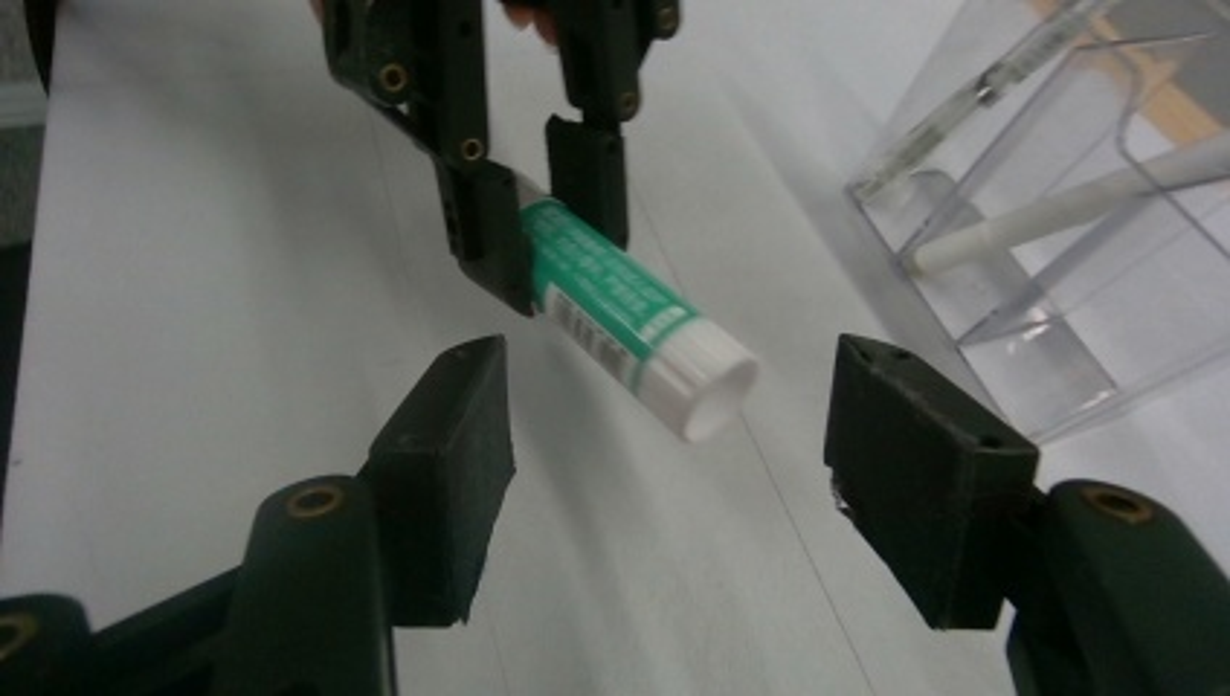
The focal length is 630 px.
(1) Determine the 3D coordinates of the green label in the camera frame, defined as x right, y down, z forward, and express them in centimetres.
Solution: (-0.6, -1.8, 14.8)
